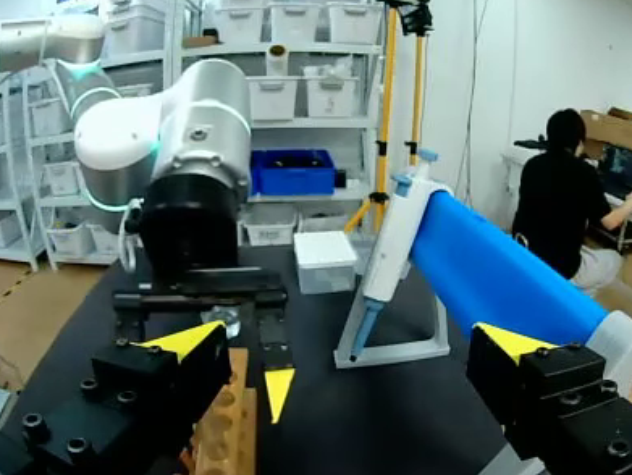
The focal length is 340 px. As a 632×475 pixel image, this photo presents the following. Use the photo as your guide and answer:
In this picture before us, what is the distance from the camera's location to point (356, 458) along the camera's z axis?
31.2cm

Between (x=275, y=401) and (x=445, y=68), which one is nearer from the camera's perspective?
(x=275, y=401)

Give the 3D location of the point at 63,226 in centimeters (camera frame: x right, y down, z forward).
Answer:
(-190.8, -2.9, 205.5)

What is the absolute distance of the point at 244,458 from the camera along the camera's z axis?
28.4 centimetres

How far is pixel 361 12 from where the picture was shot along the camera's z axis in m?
1.521

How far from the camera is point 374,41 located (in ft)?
5.335

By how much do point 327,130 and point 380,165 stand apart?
70.5 cm

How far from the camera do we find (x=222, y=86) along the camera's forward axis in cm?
34.1

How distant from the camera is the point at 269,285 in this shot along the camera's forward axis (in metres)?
0.246

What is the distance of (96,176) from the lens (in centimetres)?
31.3

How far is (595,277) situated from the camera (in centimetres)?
122.3

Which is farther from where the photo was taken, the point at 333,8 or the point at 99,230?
the point at 99,230

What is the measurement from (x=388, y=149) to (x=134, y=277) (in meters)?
2.050

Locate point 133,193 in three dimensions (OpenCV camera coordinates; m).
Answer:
(-0.209, -0.046, 0.346)

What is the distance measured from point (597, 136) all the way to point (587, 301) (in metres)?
3.178

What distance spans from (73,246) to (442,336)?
7.772 ft

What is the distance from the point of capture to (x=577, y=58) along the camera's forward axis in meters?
2.127

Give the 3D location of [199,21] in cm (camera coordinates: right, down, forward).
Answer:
(-83.0, -142.2, 187.6)

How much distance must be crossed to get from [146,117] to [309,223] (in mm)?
1896

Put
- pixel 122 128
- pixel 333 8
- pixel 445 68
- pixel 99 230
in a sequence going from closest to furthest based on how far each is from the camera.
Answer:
pixel 122 128
pixel 333 8
pixel 99 230
pixel 445 68

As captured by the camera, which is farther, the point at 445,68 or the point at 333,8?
the point at 445,68

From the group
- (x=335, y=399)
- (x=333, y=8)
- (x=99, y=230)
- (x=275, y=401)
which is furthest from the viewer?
(x=99, y=230)

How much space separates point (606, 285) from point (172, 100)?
192.9 centimetres
